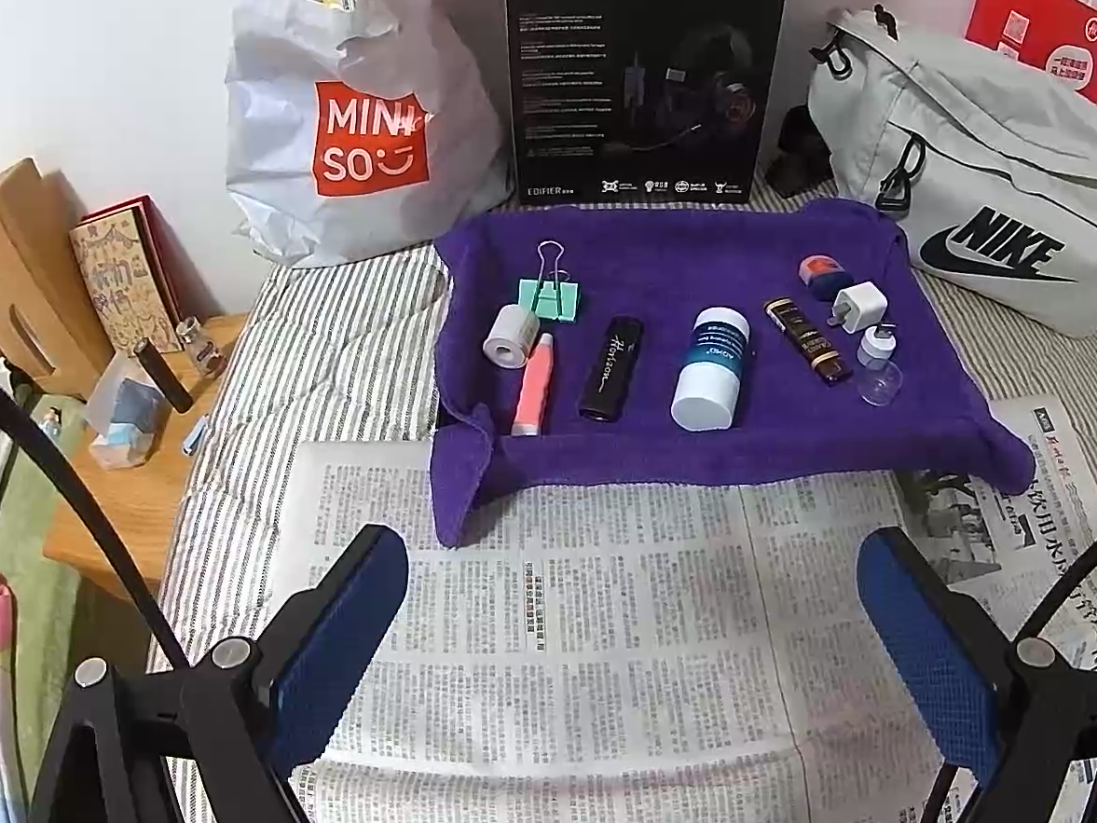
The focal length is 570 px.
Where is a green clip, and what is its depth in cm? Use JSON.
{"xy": [551, 310], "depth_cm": 38.8}
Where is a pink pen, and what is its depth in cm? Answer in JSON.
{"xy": [541, 365], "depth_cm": 35.2}
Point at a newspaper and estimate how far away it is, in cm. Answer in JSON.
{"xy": [639, 710], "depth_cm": 23.7}
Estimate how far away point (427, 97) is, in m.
0.321
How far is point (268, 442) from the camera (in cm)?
32.3
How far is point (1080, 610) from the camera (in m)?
0.250
